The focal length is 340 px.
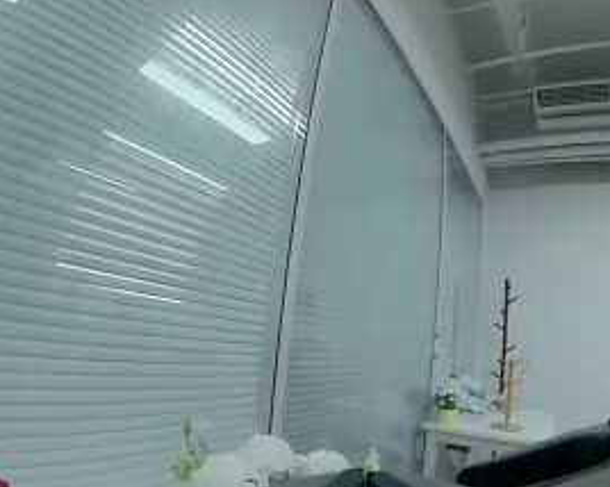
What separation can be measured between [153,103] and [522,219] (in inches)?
113.48

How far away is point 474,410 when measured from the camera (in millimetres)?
1594

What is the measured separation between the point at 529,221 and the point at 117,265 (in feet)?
9.712

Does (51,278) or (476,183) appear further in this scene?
(476,183)

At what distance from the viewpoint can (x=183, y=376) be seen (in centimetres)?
59.5

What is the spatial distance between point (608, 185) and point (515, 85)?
1.170 m

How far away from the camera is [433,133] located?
1.730m

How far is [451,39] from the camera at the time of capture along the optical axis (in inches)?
85.86

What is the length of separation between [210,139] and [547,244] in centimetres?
273.5

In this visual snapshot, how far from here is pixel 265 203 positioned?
2.594 ft

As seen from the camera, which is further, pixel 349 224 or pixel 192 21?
pixel 349 224

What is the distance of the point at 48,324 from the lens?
0.442 meters

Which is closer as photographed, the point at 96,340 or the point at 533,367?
the point at 96,340

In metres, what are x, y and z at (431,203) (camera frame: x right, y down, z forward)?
(0.618, -0.210, 1.634)

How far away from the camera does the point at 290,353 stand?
2.614 ft

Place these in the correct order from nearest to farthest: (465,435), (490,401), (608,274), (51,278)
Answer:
1. (51,278)
2. (465,435)
3. (490,401)
4. (608,274)

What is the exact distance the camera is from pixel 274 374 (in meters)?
0.753

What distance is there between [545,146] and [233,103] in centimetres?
260.4

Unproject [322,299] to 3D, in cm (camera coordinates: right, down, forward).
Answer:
(4.4, 14.8, 90.6)

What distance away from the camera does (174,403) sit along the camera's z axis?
1.879ft

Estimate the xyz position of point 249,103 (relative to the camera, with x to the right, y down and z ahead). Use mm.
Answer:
(-129, -316, 772)

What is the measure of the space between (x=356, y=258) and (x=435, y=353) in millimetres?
892

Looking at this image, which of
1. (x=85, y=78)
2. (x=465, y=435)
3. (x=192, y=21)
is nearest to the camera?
(x=85, y=78)
